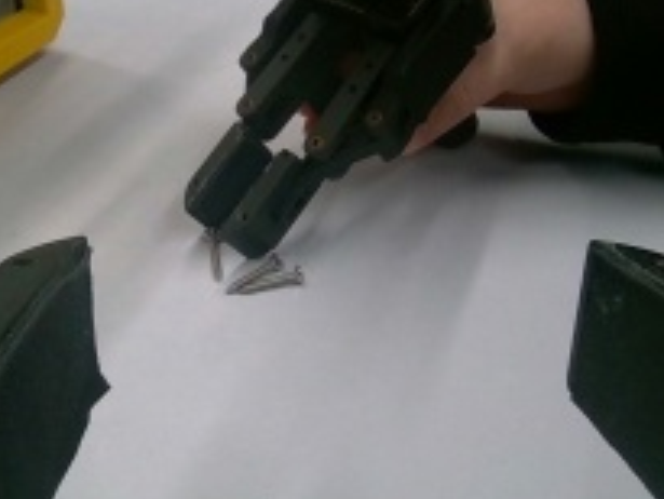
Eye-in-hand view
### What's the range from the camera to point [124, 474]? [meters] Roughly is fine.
0.19 m

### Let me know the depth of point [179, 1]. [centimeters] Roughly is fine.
45 cm

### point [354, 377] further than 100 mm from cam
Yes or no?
Yes

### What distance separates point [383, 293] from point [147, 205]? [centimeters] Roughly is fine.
10 cm

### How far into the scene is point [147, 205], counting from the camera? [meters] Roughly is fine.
0.29 m

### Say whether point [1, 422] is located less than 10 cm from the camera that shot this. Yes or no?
Yes

